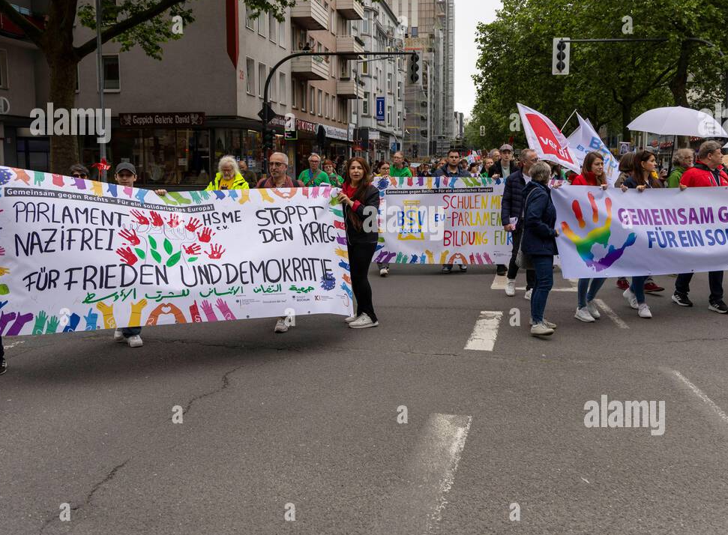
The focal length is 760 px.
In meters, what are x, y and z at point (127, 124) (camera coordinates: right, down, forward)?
(-11.10, -6.77, 36.12)

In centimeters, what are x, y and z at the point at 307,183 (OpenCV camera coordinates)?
(-92, -138, 1237)

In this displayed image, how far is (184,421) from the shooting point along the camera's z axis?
5090 mm

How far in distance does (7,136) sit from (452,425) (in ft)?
116

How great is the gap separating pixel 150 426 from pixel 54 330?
5.64 ft

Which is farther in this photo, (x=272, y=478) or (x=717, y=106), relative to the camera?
(x=717, y=106)

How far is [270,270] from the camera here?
282 inches

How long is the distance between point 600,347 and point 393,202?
20.5ft

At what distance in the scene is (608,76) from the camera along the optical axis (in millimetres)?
33583

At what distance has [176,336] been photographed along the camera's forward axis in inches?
305

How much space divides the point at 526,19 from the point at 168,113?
18574mm

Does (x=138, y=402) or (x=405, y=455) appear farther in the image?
(x=138, y=402)

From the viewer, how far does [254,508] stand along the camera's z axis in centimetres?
372

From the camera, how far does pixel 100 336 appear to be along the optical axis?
7858 mm

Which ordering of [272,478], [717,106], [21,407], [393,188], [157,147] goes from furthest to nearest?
[717,106]
[157,147]
[393,188]
[21,407]
[272,478]

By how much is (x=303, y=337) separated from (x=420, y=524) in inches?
167

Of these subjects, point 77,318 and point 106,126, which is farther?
point 106,126

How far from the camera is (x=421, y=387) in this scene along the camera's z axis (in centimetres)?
579

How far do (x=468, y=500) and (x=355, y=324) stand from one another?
4361 mm

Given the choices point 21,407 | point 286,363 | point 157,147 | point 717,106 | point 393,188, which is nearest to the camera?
point 21,407

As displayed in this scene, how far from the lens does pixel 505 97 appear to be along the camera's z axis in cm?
4863

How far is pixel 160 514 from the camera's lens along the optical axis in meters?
3.69

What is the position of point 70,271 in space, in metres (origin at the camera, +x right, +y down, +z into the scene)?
(-2.40, 0.03, 6.33)
